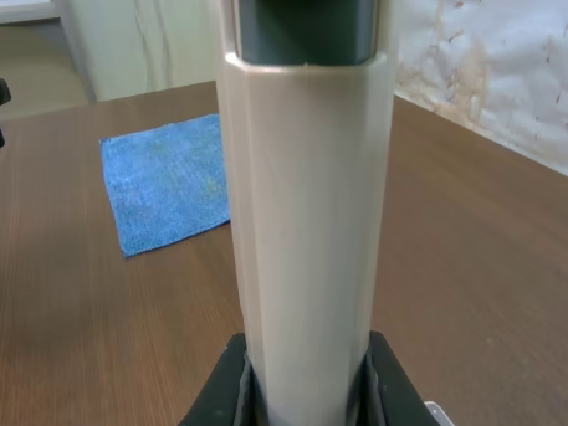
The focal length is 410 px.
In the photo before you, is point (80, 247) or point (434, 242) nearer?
point (434, 242)

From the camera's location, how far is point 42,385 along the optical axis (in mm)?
295

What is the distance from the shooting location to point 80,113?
741 millimetres

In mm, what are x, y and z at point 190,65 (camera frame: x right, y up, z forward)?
(-325, 520, 1447)

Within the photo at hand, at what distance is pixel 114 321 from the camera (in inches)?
13.29

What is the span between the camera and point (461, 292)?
1.101 feet

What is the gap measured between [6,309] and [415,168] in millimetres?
452

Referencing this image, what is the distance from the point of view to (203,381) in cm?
28.7

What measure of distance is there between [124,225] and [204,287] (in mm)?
138

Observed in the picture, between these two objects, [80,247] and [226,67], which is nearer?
[226,67]

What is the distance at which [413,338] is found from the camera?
0.995 feet

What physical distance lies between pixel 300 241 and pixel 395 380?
0.033m

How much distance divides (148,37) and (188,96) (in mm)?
721

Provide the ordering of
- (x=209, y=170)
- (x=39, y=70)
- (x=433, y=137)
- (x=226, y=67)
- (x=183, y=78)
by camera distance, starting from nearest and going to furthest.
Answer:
(x=226, y=67) < (x=209, y=170) < (x=433, y=137) < (x=39, y=70) < (x=183, y=78)

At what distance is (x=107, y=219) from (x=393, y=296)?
1.041ft

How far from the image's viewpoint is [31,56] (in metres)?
1.241

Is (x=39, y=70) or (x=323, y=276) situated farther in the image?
(x=39, y=70)

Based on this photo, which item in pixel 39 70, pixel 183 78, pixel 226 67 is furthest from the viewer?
pixel 183 78

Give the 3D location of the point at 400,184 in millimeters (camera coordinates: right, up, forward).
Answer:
(140, 34, 479)

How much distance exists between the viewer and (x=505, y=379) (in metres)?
0.270

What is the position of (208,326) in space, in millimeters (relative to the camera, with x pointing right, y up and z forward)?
(-60, -90, 327)

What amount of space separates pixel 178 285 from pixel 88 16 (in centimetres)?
120.2

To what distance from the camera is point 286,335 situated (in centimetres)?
6.8
